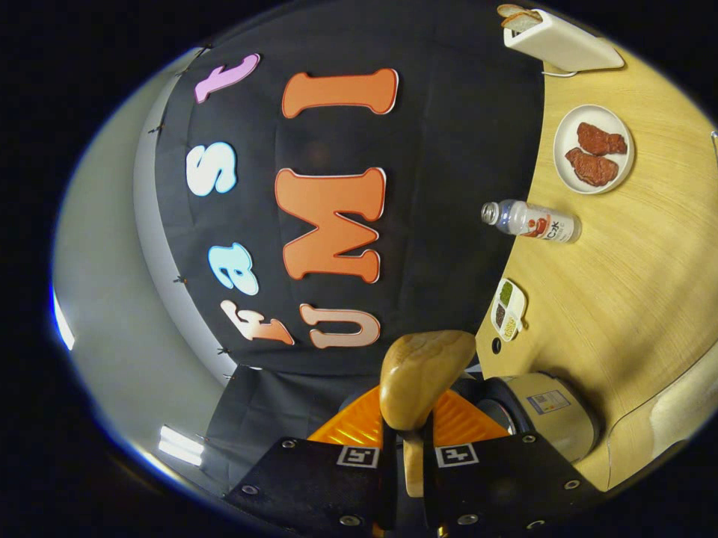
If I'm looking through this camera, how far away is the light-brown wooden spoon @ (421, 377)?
8.0 centimeters
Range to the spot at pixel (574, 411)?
16.0 centimeters
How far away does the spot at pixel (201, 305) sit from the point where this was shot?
92.7 centimeters
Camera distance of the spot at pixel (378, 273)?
72.0 centimeters
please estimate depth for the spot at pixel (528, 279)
48.1 centimeters
